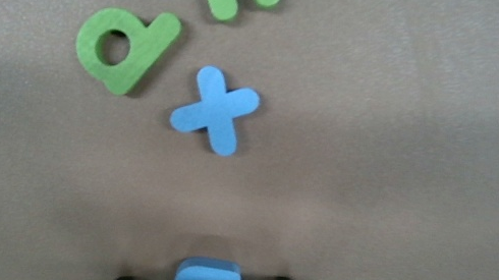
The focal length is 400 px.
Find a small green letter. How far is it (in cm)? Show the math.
Pixel: (150, 41)
Edges: (97, 13), (153, 63)
Span in the image = √((153 − 97)² + (63 − 13)²) = 75 px
True span ≈ 2.3 cm
Distance = focal length × true span ÷ span in the image = 400 × 2.3 ÷ 75 = 12.3 cm
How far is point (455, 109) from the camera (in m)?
0.14
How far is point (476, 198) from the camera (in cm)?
14.2
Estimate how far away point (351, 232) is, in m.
0.14
